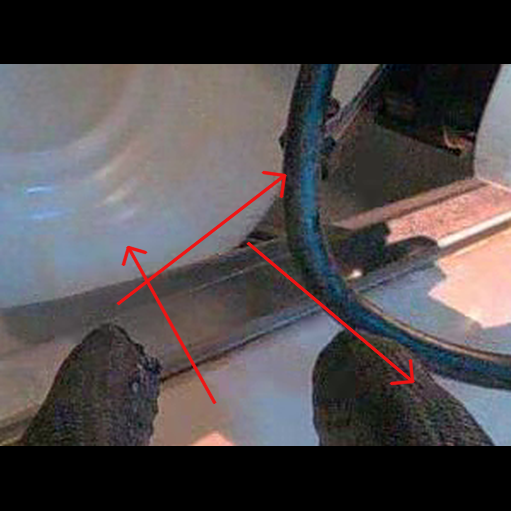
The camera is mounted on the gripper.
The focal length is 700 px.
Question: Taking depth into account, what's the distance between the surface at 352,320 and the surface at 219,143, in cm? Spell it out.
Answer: Ten centimetres.

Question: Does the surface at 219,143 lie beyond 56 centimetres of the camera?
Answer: No.

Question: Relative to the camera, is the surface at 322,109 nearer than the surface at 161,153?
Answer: Yes.

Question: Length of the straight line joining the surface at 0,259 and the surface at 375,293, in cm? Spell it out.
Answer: Twelve centimetres.

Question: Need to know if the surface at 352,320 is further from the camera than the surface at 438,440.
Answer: Yes.

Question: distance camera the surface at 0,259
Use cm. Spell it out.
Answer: Twenty-two centimetres.

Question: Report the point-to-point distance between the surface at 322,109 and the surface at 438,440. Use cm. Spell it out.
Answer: Seven centimetres.

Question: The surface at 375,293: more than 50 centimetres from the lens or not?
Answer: No.

